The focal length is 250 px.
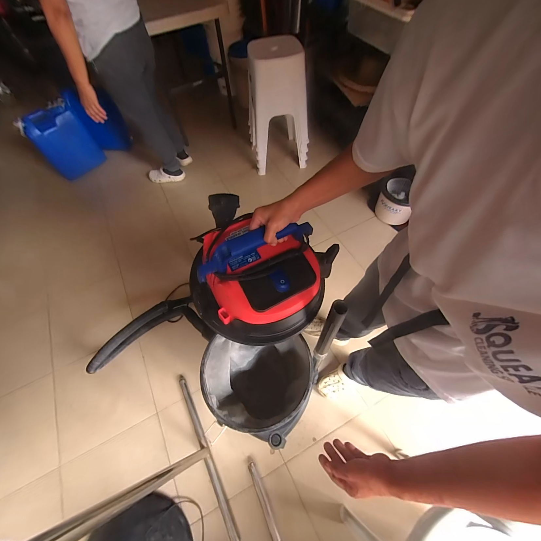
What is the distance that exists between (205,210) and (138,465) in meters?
1.33

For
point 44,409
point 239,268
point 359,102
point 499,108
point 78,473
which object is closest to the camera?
point 499,108

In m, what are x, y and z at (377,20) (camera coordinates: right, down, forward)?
(0.478, -1.119, 1.113)

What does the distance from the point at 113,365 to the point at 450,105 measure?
4.760 ft

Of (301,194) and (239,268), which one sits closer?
(301,194)

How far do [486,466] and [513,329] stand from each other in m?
0.23

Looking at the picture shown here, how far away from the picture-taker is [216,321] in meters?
0.55

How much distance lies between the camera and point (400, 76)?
0.21m

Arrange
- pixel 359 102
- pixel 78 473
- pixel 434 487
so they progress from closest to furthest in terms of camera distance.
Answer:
pixel 434 487 < pixel 78 473 < pixel 359 102

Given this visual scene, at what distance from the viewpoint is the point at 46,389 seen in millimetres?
1131

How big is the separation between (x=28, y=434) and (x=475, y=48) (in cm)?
168.9

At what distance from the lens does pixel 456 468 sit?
13.16 inches

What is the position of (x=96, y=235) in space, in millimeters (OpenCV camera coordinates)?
(-1066, -217, 1518)

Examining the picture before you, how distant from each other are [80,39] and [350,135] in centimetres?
147.4

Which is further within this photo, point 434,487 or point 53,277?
point 53,277

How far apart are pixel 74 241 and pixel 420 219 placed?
191.9 cm

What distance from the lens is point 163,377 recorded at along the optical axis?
3.681 ft

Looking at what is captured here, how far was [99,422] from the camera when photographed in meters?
1.08

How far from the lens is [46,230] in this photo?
1764mm

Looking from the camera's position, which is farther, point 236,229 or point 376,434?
point 376,434

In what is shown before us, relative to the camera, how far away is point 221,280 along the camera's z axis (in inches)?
19.40

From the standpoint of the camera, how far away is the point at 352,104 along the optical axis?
1457 mm

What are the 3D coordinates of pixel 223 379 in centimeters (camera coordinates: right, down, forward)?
(-14.4, 33.4, 76.3)
